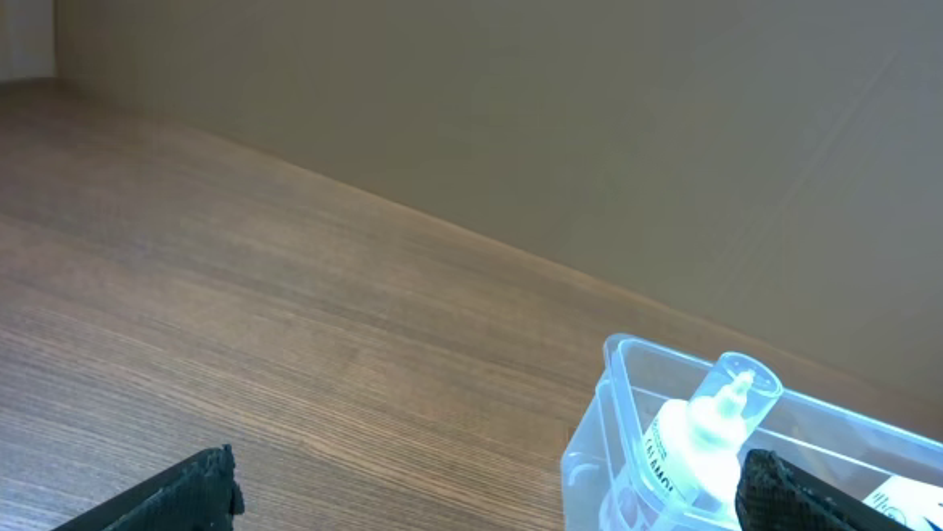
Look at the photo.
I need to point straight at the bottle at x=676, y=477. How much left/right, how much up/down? right 8.6 centimetres, down 11.0 centimetres
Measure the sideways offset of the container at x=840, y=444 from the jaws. right 22.5 centimetres
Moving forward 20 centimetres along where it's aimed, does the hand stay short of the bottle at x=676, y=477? no
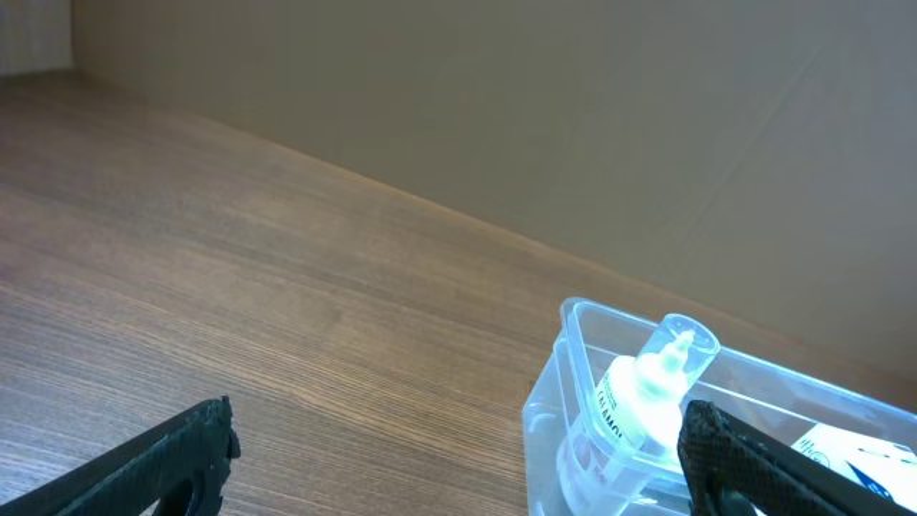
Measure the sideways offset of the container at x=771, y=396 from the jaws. right 22.5 centimetres
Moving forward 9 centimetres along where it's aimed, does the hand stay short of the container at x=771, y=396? yes
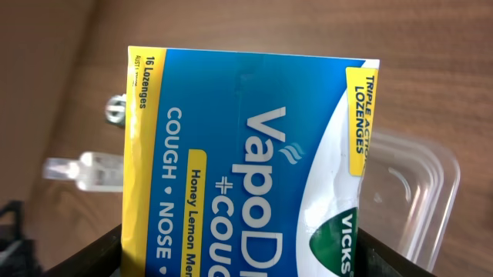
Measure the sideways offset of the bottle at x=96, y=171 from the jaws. left 23.3 centimetres
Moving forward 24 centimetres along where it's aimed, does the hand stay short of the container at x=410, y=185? no
